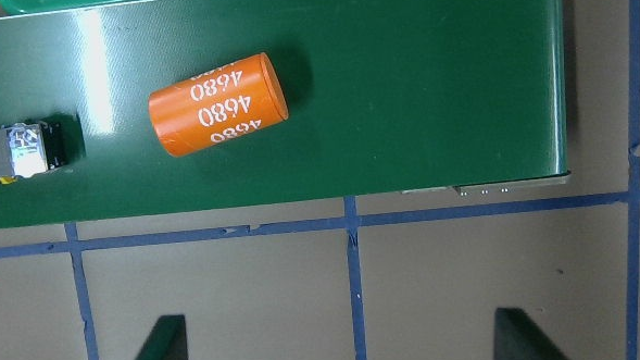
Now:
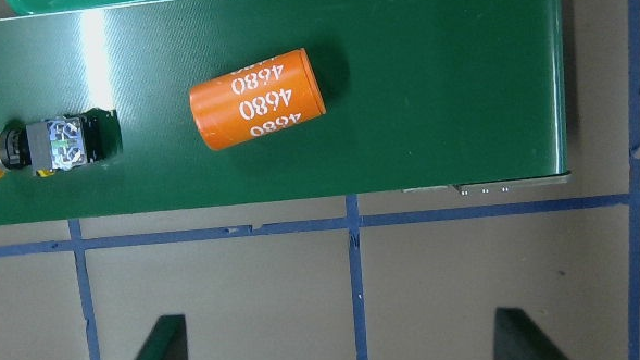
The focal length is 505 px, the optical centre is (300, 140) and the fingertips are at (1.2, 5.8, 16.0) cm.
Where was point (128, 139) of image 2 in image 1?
[92, 145]
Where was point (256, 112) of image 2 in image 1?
[216, 119]
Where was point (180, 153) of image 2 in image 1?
[145, 159]
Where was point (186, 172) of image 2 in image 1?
[150, 178]
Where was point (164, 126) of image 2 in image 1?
[130, 132]
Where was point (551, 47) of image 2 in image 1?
[550, 45]
